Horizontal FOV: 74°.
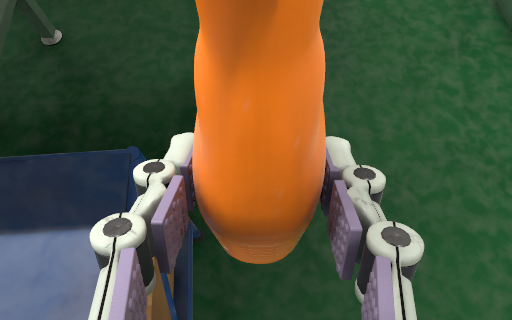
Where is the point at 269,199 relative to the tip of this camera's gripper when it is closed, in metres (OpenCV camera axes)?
(0.003, 0.005, -0.038)

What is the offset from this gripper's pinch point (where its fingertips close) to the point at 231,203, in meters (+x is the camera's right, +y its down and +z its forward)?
(-0.009, 0.006, -0.035)

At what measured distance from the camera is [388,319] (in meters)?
0.07

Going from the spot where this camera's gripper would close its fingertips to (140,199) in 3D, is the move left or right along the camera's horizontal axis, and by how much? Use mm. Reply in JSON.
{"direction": "left", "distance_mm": 41}

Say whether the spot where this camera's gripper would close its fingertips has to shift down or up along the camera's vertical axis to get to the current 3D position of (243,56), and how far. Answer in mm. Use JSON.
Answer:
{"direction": "up", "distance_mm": 29}

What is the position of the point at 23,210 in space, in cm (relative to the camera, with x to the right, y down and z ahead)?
(-26.8, 5.8, 39.0)

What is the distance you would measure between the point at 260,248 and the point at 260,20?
9.4cm

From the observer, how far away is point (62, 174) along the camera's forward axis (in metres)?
0.41

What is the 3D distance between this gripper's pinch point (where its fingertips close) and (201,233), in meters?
0.78

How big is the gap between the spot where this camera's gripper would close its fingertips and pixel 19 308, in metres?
0.35

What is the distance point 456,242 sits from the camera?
0.90m

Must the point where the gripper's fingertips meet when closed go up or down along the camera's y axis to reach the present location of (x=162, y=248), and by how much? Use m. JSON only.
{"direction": "down", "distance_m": 0.020}

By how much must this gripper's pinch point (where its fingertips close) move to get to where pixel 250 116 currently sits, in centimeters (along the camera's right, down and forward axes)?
(-0.3, -1.8, -5.7)

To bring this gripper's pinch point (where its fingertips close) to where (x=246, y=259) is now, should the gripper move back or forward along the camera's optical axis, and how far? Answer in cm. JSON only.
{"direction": "forward", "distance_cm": 3.1}

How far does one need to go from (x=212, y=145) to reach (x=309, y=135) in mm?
27

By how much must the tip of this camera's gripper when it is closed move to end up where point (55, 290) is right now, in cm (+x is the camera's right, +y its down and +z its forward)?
(-21.2, 13.0, 21.6)

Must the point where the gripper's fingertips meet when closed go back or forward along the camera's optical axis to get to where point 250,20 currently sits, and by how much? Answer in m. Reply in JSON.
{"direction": "back", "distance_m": 0.079}

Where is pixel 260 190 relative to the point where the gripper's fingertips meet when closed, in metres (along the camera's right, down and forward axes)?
(0.000, 0.002, -0.041)

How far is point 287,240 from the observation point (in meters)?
0.12

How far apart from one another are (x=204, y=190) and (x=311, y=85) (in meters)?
0.05
